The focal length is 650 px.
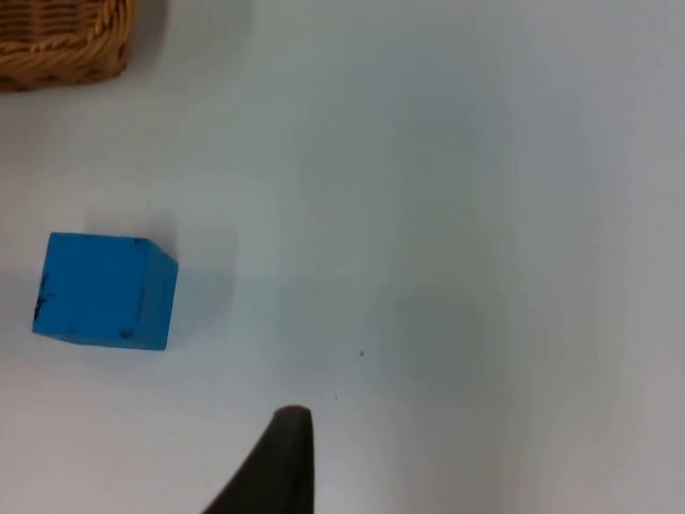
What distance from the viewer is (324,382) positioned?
1.120 ft

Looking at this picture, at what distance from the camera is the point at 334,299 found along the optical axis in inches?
13.84

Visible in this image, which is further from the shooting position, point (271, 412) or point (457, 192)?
point (457, 192)

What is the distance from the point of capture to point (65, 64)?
321 mm

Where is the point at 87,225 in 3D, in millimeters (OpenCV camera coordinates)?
(-142, -28, 367)

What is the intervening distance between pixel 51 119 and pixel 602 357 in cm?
33.3

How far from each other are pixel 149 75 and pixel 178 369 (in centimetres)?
17.5

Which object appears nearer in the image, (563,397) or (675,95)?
(563,397)

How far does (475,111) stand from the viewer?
374 mm

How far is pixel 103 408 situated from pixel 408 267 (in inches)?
6.97

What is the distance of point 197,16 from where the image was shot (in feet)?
1.30

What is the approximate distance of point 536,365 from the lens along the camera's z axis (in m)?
0.34

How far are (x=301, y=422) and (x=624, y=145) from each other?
1.050 feet

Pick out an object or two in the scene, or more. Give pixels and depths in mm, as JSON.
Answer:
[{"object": "blue cube", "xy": [101, 292], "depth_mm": 307}, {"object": "basket", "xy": [65, 47], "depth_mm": 319}]

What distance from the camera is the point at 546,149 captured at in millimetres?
367

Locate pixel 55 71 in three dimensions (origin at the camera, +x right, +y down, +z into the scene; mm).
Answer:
(-154, -110, 354)

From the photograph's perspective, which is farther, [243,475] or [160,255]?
[160,255]

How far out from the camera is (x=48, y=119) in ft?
1.26
